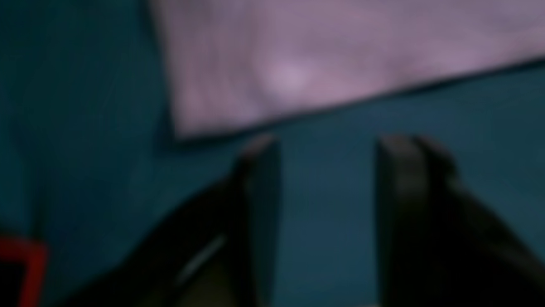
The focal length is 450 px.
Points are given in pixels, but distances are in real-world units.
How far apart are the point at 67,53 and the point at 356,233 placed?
149mm

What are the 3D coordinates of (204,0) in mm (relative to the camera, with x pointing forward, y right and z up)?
(211, -28, 65)

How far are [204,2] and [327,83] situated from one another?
0.212 feet

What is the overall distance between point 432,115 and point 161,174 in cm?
12.0

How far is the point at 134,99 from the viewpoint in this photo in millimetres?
211

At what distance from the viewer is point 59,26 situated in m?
0.22

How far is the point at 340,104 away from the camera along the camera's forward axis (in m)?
0.20

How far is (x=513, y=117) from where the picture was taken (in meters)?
0.18

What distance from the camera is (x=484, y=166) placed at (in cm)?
18.2

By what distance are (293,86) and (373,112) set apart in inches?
1.40

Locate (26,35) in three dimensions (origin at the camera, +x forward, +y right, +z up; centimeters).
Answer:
(22.2, -10.5, 5.0)

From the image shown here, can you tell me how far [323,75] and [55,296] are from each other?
15.0 cm

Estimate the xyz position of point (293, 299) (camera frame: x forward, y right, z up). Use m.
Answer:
(0.189, 0.009, -0.063)

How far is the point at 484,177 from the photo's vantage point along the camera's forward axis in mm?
181

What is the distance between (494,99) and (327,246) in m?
0.10

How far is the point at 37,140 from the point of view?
0.706 ft

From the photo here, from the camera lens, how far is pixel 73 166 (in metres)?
0.21

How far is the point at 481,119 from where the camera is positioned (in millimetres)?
184
